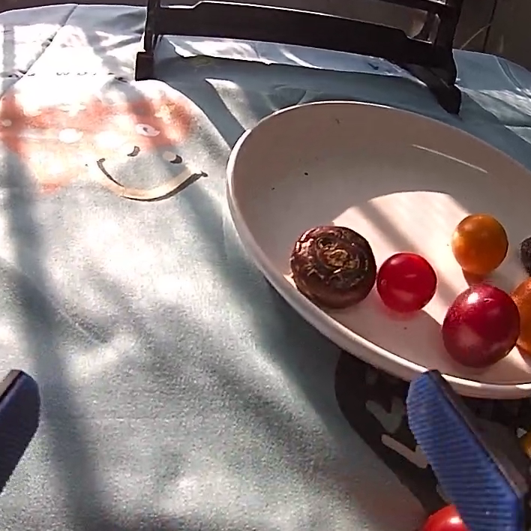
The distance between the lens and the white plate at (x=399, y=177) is 32.1 cm.
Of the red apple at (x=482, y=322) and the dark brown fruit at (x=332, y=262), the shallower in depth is the red apple.
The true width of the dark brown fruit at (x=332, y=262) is 4.2 cm.
